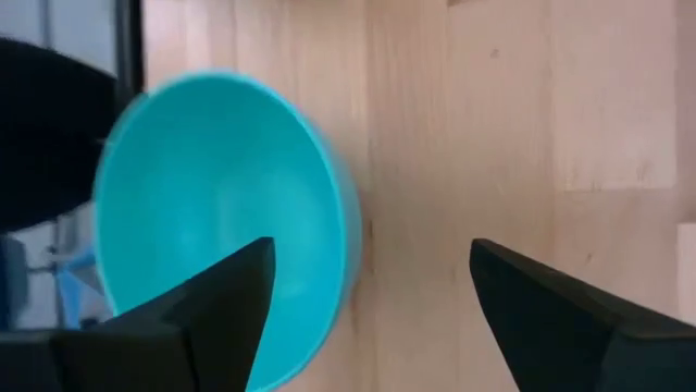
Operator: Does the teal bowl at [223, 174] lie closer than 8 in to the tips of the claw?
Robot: Yes.
